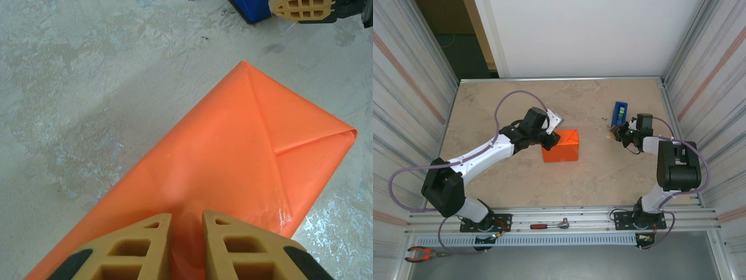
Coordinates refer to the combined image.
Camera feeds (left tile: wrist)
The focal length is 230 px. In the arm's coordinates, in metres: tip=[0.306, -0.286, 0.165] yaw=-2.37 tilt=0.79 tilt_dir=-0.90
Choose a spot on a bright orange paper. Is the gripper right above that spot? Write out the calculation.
Bright orange paper: pixel (233, 152)
Spot straight below the gripper: (186, 221)
Offset right in the picture ~ 0.020 m
Offset up in the picture ~ 0.028 m
Picture right, in the arm's axes = (cos(yaw), sin(yaw)) = (cos(-2.37), sin(-2.37)) = (-0.717, -0.697)
Picture up, in the arm's axes = (-sin(yaw), cos(yaw)) = (0.697, -0.717)
Move = offset right * picture right + offset up * picture up = 0.020 * (-0.717, -0.697) + 0.028 * (0.697, -0.717) = (0.005, -0.034) m
Target = tip + move = (0.306, -0.286) + (0.005, -0.034) = (0.311, -0.320) m
Distance to move = sqrt(0.005**2 + (-0.034)**2) = 0.034 m
Lined up (within 0.02 m)? 0.034 >= 0.02, so no
